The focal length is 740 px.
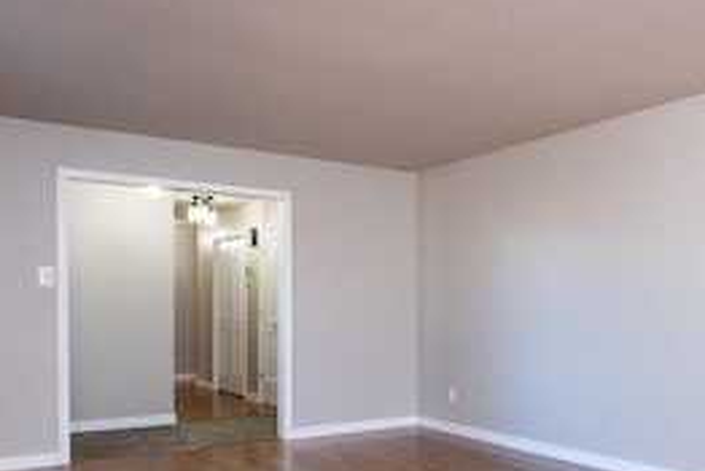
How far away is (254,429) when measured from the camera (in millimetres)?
7367

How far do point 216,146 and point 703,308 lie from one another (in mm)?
4172

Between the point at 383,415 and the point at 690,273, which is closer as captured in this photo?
the point at 690,273

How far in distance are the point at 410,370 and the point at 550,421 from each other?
2.04 meters

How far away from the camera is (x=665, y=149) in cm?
459

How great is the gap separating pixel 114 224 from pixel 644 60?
19.3ft

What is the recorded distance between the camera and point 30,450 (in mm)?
5924

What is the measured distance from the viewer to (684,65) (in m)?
3.85

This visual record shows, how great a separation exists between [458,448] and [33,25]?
13.2 ft

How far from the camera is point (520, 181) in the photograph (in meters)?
6.00

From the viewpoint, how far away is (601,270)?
507 cm

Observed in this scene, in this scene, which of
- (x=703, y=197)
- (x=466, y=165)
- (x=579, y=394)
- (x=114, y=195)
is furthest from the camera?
(x=114, y=195)

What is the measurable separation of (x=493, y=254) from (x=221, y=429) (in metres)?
3.21

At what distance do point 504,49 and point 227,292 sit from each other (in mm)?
7128

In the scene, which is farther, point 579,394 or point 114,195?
point 114,195

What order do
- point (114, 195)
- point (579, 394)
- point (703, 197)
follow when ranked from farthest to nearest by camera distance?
point (114, 195)
point (579, 394)
point (703, 197)

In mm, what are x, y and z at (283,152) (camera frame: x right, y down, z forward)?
(-507, -686, 6757)

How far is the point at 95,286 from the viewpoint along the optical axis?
8.13 meters

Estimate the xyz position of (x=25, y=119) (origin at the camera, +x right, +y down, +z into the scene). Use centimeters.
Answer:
(-220, -78, 608)

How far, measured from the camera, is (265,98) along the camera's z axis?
5.08 metres

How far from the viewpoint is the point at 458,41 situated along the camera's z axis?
379 cm

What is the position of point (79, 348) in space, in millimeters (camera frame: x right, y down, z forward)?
(-2507, 1137, 7945)
